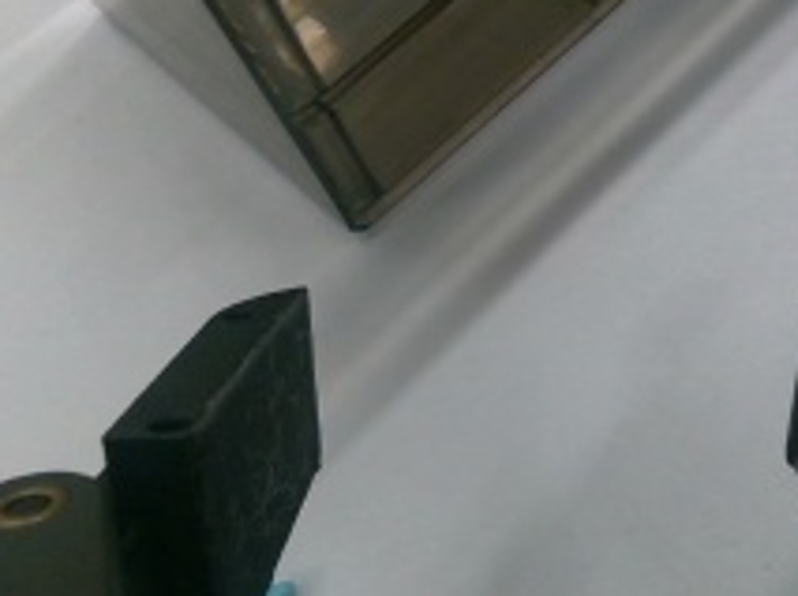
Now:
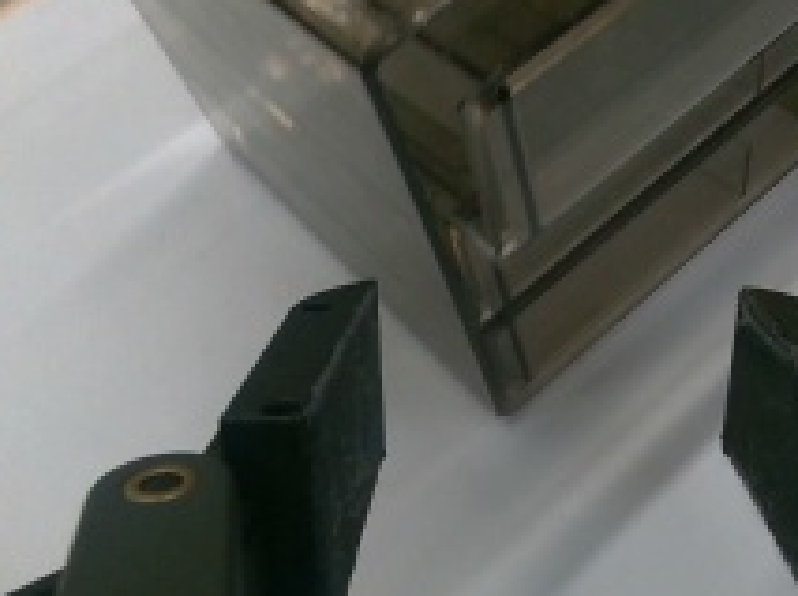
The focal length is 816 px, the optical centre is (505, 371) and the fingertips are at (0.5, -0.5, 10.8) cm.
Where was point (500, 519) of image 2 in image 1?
[355, 327]
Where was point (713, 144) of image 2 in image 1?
out of view
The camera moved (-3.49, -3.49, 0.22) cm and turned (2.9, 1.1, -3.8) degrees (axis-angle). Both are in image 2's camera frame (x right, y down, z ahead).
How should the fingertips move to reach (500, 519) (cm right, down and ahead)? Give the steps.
Same point in image 1: (355, 327)
Lens distortion: small
With the camera's turn undone = (355, 327) rotated by (-2.9, -1.1, 3.8) degrees = (341, 358)
Disparity in y = 358 - 519 = -161 px
Pixels from centre = 358 - 371 = -13 px
Depth = (focal length * move down - pixels from centre * move ahead) / disparity = (816 * (-3.49) - (-13) * 0.22) / (-161) = (-2847.84 - (-2.86)) / (-161) = -2844.98 / (-161) = 17.7 cm
Right of the camera = (x - centre x) * depth / focal length = (500 - 505) * 17.7 / 816 = -0.1 cm
Down from the camera = (y - centre y) * depth / focal length = (519 - 371) * 17.7 / 816 = 3.2 cm
Offset = (right, down, depth) - fingertips = (-0.1, 3.2, 17.7) - (0.5, -0.5, 10.8) = (-0.6, 3.7, 6.9) cm
If I closed now, would that point be between the fingertips? no
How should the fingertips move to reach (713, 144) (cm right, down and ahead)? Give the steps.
Same point in image 1: out of view, so can't triangulate
Depth by eye: about 17.2 cm
Right of the camera = (x - centre x) * depth / focal length = (713 - 505) * 17.2 / 816 = 4.4 cm
Down from the camera = (y - centre y) * depth / focal length = (144 - 371) * 17.2 / 816 = -4.8 cm
Offset = (right, down, depth) - fingertips = (4.4, -4.8, 17.2) - (0.5, -0.5, 10.8) = (3.9, -4.3, 6.4) cm
If I closed now, would that point be between the fingertips? no
